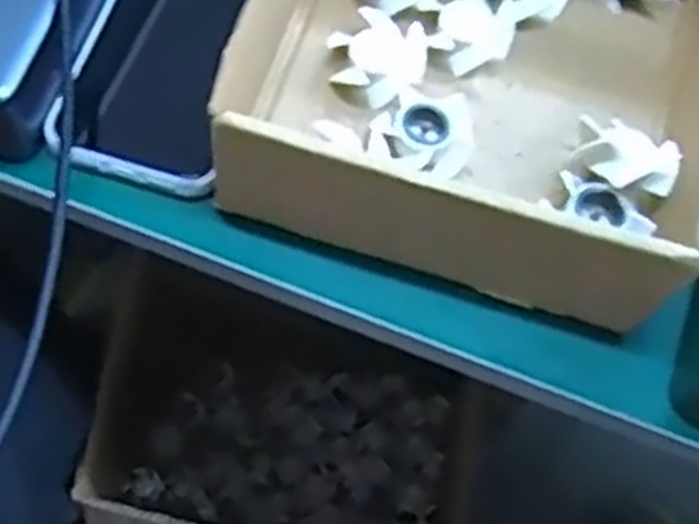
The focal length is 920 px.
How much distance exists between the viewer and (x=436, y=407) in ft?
3.547

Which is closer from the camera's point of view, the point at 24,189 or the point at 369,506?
the point at 24,189

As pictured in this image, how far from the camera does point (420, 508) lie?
1.055 metres

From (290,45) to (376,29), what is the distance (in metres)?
0.041

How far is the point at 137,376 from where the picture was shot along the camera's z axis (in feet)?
3.338

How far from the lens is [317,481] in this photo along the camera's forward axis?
104.6 centimetres

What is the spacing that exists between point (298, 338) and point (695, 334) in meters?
0.707

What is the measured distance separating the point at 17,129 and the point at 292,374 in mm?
714

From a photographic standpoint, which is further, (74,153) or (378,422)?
(378,422)

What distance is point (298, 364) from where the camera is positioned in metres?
1.077

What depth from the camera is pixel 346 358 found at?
1.085 metres

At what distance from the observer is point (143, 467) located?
103.5cm

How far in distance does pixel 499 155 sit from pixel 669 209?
7.5 centimetres

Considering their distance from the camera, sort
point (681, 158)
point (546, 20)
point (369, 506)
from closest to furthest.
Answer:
point (681, 158)
point (546, 20)
point (369, 506)

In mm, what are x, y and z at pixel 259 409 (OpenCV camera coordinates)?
(-106, 173, 1082)

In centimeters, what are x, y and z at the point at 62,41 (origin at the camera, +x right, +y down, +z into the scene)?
(-12.2, -9.4, 38.2)

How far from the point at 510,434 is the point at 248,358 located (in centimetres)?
33.8

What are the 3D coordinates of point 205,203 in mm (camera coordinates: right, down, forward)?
(-63, -26, 401)

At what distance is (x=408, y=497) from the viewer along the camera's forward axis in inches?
42.31

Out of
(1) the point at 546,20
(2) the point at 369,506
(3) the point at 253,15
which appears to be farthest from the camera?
(2) the point at 369,506

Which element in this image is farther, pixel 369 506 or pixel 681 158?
pixel 369 506

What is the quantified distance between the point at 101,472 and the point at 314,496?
24.1cm

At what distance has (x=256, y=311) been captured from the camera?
103.6 cm
